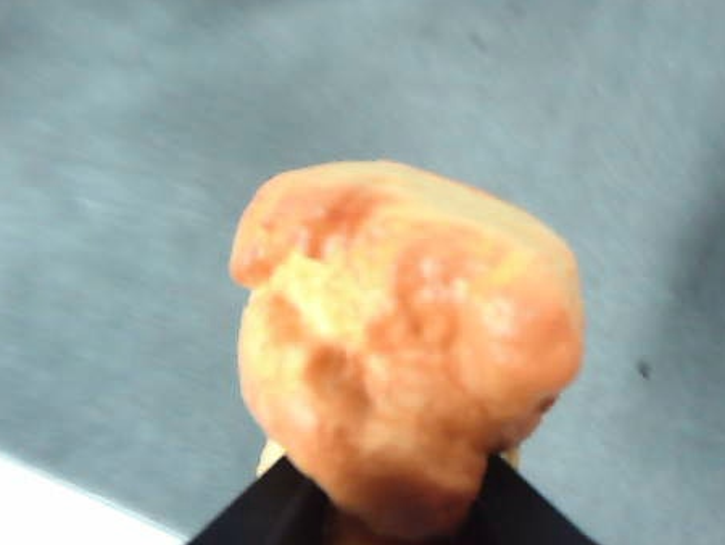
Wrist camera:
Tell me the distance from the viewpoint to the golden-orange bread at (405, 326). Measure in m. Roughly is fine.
The depth is 0.09 metres.
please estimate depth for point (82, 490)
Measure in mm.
Somewhere near 369 millimetres.
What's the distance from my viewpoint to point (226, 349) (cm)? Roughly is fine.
Roughly 36 centimetres from the viewpoint.
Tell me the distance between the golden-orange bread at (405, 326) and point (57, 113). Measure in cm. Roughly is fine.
40 centimetres or so.
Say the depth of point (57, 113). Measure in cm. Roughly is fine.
Roughly 44 centimetres.
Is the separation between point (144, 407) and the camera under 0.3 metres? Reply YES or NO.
NO
